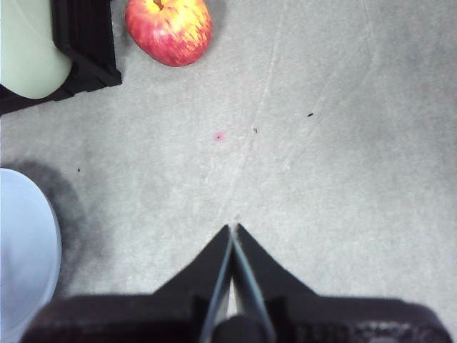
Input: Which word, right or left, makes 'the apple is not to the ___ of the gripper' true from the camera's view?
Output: right
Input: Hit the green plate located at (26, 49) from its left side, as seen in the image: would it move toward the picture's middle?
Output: yes
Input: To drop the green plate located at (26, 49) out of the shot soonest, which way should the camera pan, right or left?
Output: right
